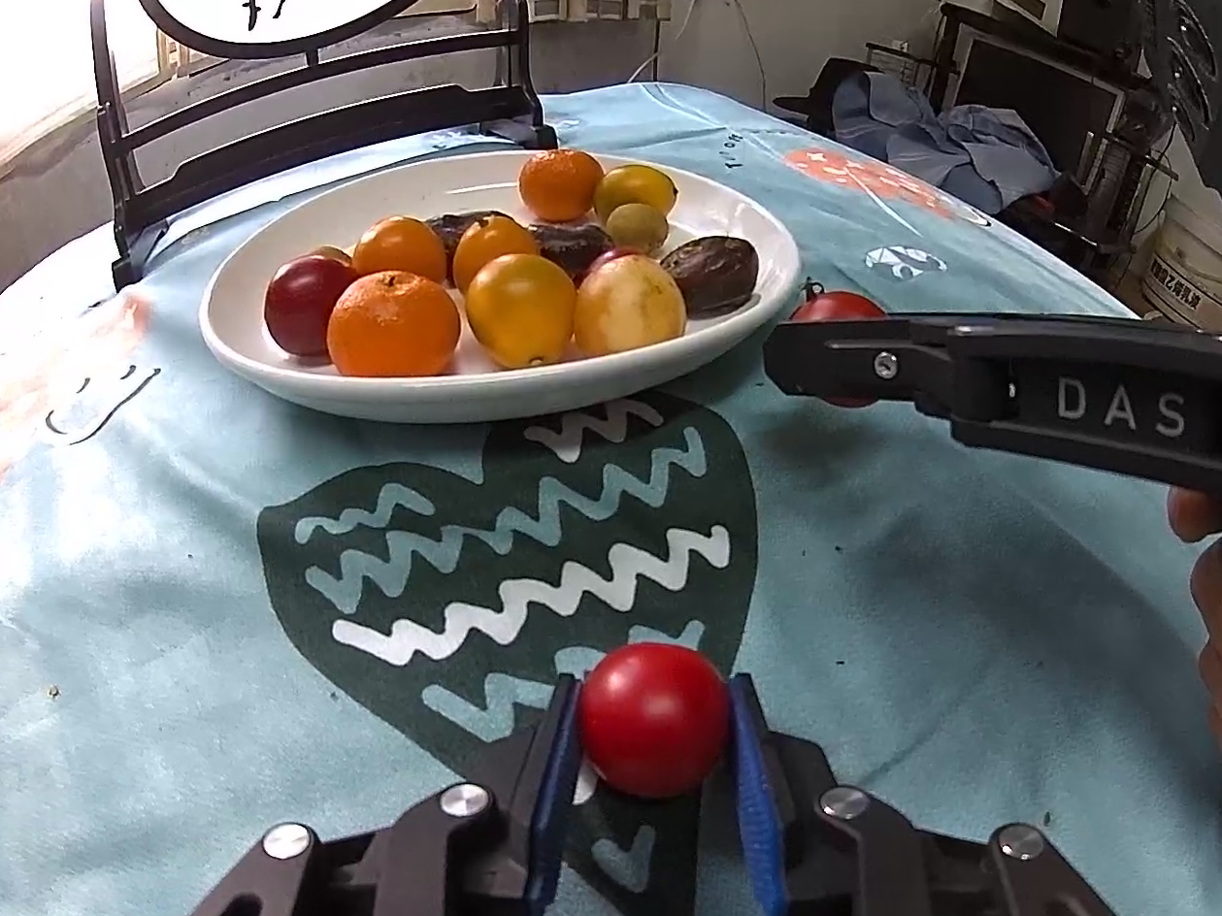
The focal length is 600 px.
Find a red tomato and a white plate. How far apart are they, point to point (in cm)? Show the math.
Red tomato: pixel (653, 703), depth ~ 10.5 cm
White plate: pixel (470, 181), depth ~ 29.6 cm
Gap across the image ~ 26.3 cm
Depth gap = 29.6 - 10.5 = 19.1 cm
Total distance = sqrt(gap across the image**2 + depth gap**2) = sqrt(26.3**2 + 19.1**2) = 32.5 cm
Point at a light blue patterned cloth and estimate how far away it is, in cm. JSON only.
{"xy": [147, 514], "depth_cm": 14.9}
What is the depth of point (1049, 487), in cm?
18.1
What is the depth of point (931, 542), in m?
0.166
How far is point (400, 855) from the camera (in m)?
0.065
